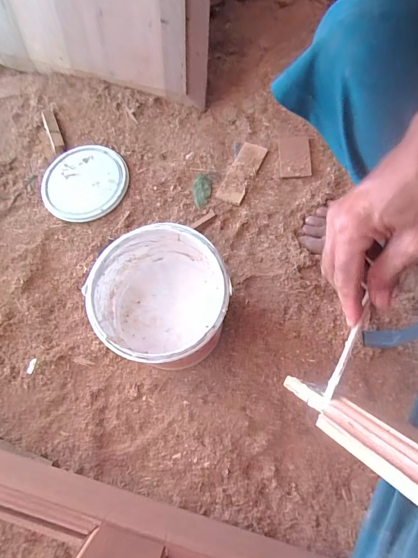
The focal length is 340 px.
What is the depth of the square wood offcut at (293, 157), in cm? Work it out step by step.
Opposite edges: (295, 136), (295, 178)
Actual size ≈ 8.3 cm
Size in pixels = 178 − 136 = 42 px
Depth = focal length × actual size / size in pixels = 340 × 8.3 / 42 = 67.2 cm
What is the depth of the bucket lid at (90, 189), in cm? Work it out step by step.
Opposite edges: (41, 184), (129, 184)
Actual size ≈ 18.0 cm
Size in pixels = 129 − 41 = 88 px
Depth = focal length × actual size / size in pixels = 340 × 18.0 / 88 = 69.5 cm
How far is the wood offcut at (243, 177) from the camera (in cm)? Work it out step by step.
Opposite edges: (257, 144), (226, 202)
Actual size ≈ 13.1 cm
Size in pixels = √((257 − 226)² + (202 − 144)²) = 66 px
Depth = focal length × actual size / size in pixels = 340 × 13.1 / 66 = 67.5 cm
